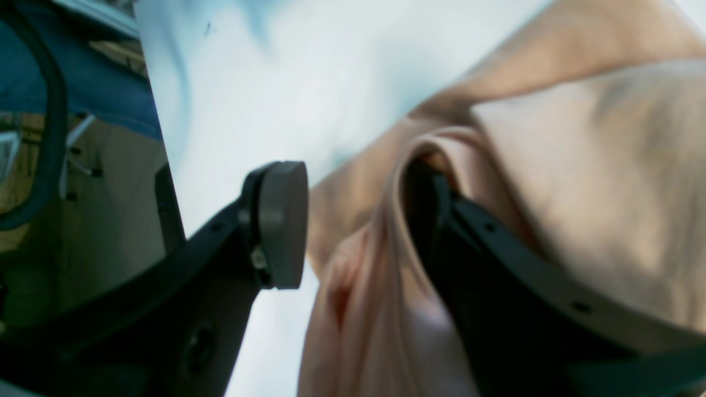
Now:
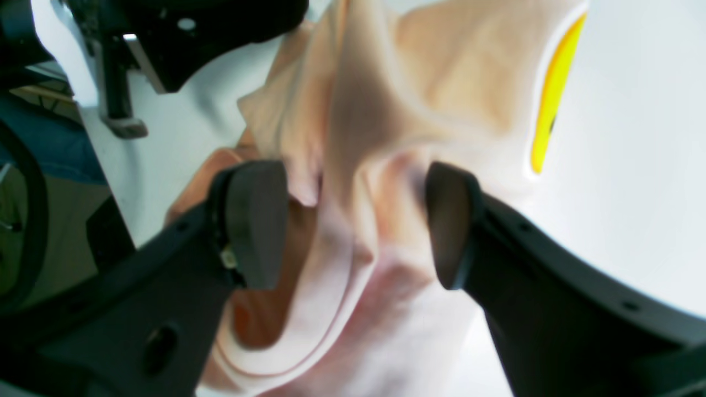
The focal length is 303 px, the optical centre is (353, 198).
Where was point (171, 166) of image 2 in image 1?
[216, 122]
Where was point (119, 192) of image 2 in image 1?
[169, 144]
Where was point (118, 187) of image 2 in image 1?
[169, 139]
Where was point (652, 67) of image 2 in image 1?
out of view
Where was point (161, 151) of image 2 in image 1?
[209, 107]
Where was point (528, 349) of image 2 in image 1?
on the gripper
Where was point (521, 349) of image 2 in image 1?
on the gripper
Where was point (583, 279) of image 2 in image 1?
on the gripper
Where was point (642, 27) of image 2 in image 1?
out of view
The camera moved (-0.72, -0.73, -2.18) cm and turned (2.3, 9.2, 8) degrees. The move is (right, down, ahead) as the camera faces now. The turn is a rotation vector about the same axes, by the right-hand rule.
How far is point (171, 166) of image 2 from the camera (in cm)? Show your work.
Same point in image 1: (216, 122)
Lens distortion: small
With the camera's turn undone = (216, 122) rotated by (-2.3, -9.2, -8) degrees = (144, 153)
Parallax in x = 144 - 171 = -27 px
Pixels from centre = 144 - 353 = -209 px
Depth = (focal length * move right - pixels from centre * move ahead) / parallax = (303 * (-0.72) - (-209) * (-2.18)) / (-27) = (-218.16 - 455.62) / (-27) = -673.78 / (-27) = 25.0 cm
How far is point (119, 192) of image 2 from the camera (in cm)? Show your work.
Same point in image 1: (169, 144)
Lens distortion: small
With the camera's turn undone = (169, 144) rotated by (-2.3, -9.2, -8) degrees = (90, 183)
Parallax in x = 90 - 119 = -29 px
Pixels from centre = 90 - 353 = -263 px
Depth = (focal length * move right - pixels from centre * move ahead) / parallax = (303 * (-0.72) - (-263) * (-2.18)) / (-29) = (-218.16 - 573.34) / (-29) = -791.5 / (-29) = 27.3 cm
